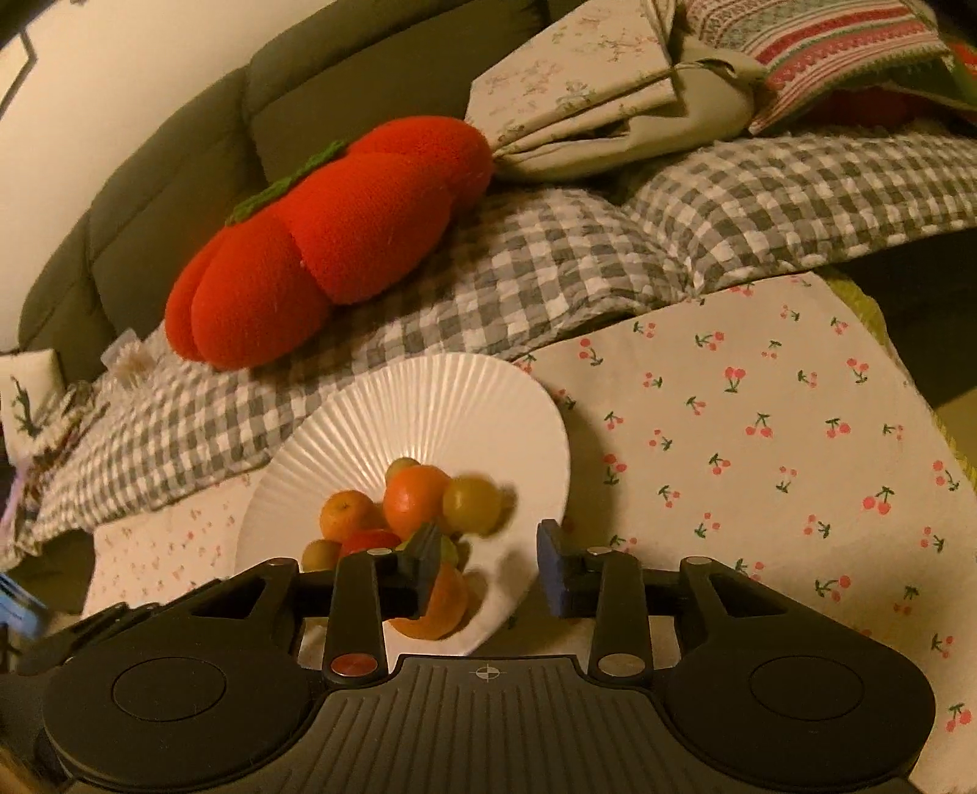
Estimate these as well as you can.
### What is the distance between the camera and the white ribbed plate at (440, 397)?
11.1 in

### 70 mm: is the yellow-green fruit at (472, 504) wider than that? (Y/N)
N

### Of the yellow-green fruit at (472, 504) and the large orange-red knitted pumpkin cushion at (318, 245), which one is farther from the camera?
The large orange-red knitted pumpkin cushion

